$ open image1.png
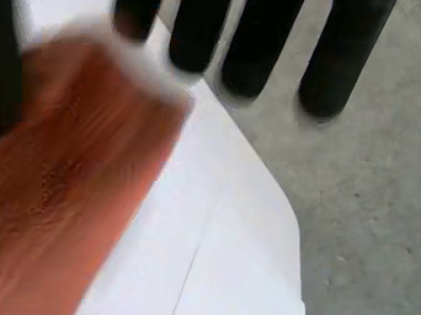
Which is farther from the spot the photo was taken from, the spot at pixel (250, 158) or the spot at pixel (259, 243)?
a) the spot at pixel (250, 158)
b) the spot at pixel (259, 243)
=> a
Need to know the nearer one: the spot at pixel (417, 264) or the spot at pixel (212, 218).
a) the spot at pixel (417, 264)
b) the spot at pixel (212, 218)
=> b
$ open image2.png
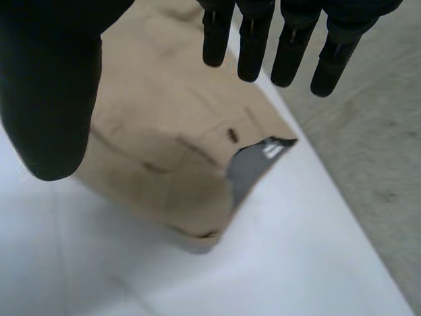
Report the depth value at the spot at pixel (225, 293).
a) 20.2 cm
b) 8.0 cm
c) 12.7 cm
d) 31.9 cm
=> a
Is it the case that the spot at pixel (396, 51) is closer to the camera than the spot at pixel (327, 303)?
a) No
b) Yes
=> a
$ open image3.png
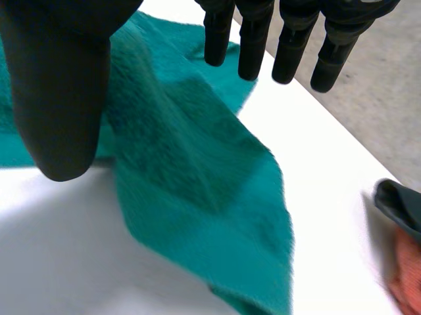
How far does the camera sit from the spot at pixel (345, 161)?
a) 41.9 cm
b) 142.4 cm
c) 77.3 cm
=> a
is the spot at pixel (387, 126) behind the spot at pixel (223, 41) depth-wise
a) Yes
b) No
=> a
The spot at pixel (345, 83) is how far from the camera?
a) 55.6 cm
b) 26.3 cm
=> a
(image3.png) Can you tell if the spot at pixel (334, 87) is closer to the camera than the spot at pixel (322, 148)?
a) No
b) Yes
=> a
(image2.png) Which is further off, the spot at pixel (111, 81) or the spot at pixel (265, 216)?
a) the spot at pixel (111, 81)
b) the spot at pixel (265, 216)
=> b
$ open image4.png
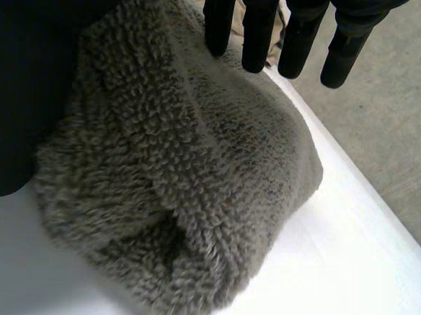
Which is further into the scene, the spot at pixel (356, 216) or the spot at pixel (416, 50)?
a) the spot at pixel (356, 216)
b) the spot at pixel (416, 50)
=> b
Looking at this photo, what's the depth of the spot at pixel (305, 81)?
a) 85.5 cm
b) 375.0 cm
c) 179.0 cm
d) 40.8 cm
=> a
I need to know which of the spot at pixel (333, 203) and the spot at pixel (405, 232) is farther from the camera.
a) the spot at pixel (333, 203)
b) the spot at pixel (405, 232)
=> b
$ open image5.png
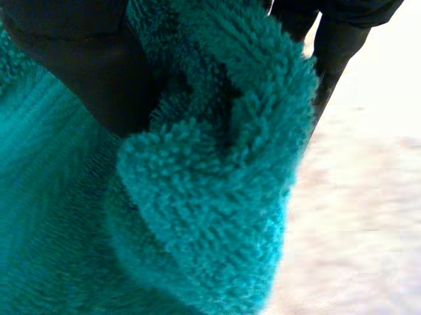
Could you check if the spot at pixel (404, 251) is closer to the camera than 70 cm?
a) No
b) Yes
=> b
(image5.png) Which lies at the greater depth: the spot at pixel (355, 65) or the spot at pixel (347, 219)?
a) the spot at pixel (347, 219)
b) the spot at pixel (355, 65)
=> b
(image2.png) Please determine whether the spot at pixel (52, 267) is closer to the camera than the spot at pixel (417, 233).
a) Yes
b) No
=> a
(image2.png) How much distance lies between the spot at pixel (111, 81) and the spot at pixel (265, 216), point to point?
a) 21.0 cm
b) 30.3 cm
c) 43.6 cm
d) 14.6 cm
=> a
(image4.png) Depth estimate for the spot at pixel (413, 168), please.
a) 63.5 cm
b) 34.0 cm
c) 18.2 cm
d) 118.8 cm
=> a
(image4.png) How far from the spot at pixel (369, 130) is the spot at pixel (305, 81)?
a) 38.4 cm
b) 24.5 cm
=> b
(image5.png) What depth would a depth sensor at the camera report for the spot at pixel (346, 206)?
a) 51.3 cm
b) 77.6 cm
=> a
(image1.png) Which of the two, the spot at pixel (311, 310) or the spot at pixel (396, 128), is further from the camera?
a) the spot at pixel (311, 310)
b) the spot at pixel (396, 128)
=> a
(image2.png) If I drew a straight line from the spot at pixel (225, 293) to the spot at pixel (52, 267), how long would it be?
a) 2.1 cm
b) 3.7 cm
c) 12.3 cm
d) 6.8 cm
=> c
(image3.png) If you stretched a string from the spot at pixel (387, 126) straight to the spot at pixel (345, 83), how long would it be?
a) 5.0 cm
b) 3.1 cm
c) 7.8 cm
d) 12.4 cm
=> d
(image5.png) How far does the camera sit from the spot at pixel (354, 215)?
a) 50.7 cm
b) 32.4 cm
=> a
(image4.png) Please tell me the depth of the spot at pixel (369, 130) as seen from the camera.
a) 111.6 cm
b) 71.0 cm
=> b
